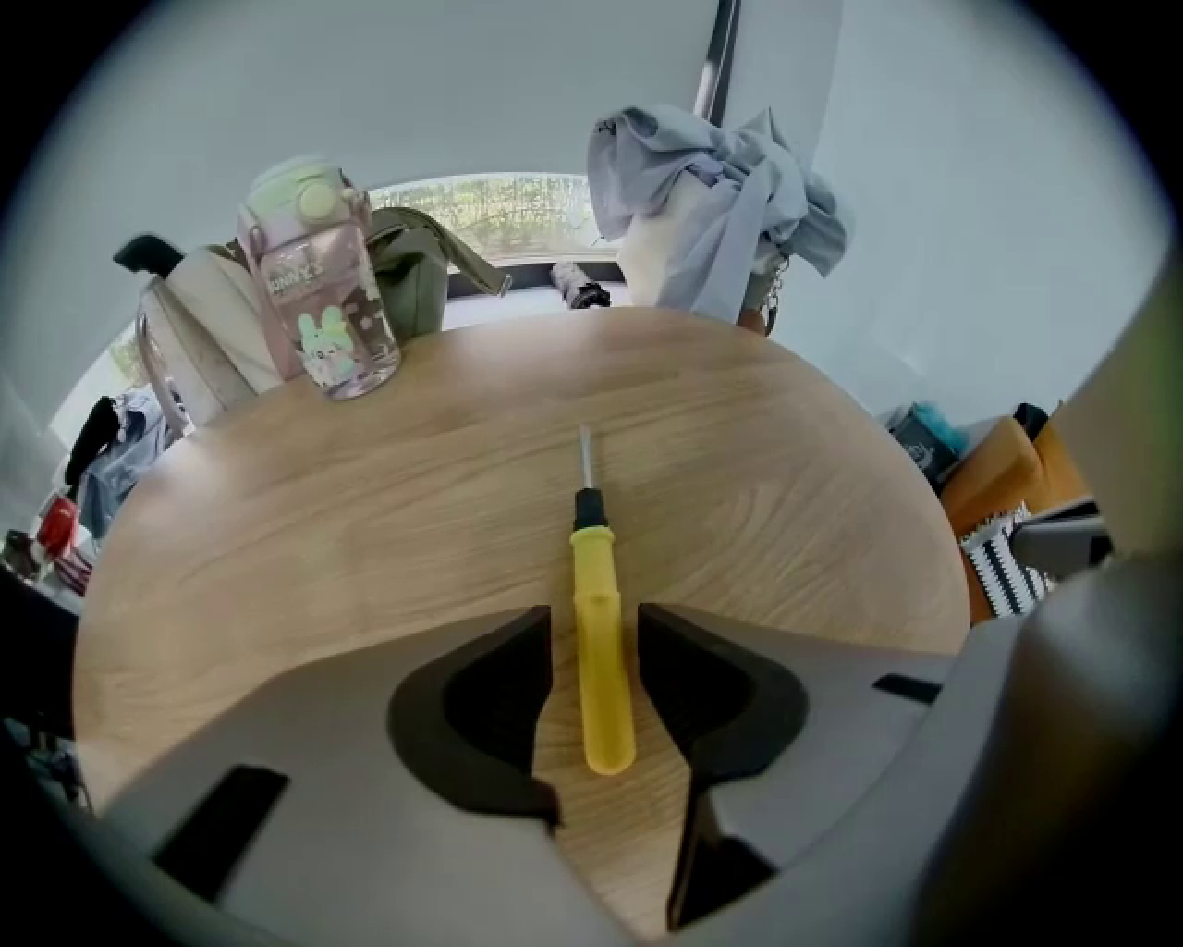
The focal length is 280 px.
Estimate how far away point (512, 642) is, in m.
0.060
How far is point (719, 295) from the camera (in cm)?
30.8
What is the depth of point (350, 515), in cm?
12.6
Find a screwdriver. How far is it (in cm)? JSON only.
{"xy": [605, 701], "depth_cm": 7.9}
